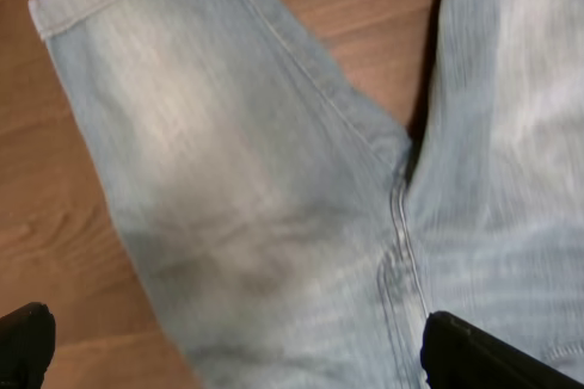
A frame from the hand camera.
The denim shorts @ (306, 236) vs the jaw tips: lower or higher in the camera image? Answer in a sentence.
In the camera image, the denim shorts @ (306, 236) appears higher than the jaw tips.

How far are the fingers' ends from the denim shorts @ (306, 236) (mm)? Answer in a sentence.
The gap between the jaw tips and the denim shorts @ (306, 236) is about 264 mm.

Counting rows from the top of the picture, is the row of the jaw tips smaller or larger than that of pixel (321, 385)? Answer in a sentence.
The row number is smaller for the jaw tips.

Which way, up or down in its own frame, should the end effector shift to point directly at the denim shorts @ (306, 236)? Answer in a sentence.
In the end effector's frame, the vertical direction toward the denim shorts @ (306, 236) is down.

